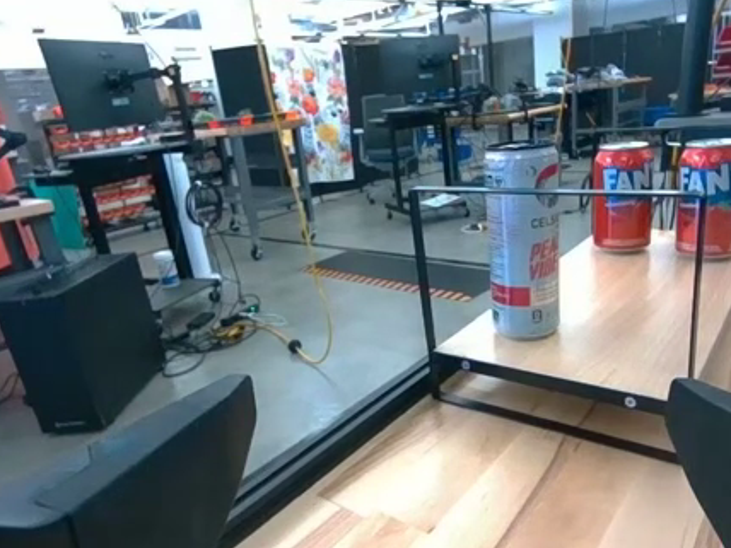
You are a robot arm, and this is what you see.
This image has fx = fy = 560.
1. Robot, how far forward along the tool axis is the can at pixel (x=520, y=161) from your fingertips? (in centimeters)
32.7
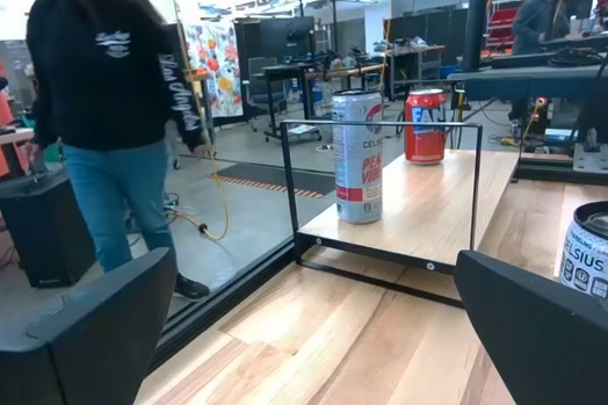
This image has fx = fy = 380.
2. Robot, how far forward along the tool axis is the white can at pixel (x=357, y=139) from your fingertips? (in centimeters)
32.4
